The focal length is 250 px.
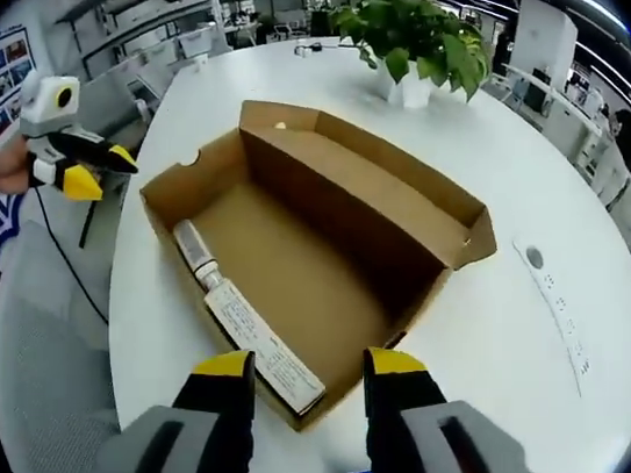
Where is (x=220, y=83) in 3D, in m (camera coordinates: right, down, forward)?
(-0.328, -0.543, 0.691)

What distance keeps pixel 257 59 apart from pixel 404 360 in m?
1.185

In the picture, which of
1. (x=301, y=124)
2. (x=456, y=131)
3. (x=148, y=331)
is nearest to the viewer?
(x=148, y=331)

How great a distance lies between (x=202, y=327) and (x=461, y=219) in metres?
0.327

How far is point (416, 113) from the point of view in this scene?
1.590 ft

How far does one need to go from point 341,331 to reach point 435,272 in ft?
0.342

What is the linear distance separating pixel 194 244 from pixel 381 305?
21.2cm

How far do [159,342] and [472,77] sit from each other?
0.675 m

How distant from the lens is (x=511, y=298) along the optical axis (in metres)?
0.228

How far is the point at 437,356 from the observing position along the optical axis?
202 mm

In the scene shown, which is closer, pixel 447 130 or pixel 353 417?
pixel 353 417

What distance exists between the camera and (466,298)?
0.235 m

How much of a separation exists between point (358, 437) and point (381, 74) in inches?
25.70

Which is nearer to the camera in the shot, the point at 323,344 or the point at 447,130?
the point at 323,344

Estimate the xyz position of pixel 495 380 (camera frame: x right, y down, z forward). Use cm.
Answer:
(19.6, 15.2, 17.5)

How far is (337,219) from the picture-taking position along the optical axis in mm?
245

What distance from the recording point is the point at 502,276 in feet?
0.808

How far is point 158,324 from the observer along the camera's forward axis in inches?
8.92

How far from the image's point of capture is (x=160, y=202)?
25.8 cm

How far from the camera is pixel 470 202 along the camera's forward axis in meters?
0.257

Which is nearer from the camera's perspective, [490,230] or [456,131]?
[490,230]

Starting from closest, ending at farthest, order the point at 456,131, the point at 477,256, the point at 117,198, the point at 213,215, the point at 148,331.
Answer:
the point at 477,256
the point at 148,331
the point at 213,215
the point at 456,131
the point at 117,198

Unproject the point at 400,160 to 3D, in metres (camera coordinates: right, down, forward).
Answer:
(0.114, -0.102, 0.306)
